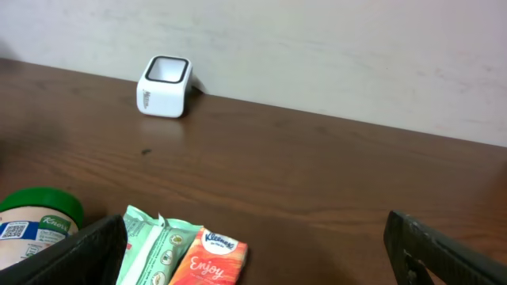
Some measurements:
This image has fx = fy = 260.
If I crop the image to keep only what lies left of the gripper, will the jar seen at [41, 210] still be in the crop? yes
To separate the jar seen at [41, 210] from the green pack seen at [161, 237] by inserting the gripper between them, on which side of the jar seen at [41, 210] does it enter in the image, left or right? right
